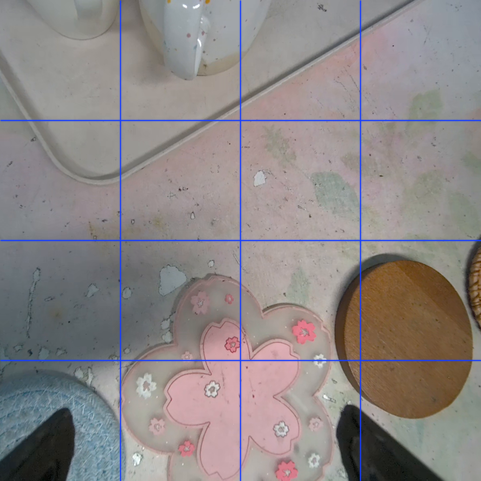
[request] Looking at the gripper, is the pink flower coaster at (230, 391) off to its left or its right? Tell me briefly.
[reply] Right!
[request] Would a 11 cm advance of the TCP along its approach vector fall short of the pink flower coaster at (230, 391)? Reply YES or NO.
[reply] NO
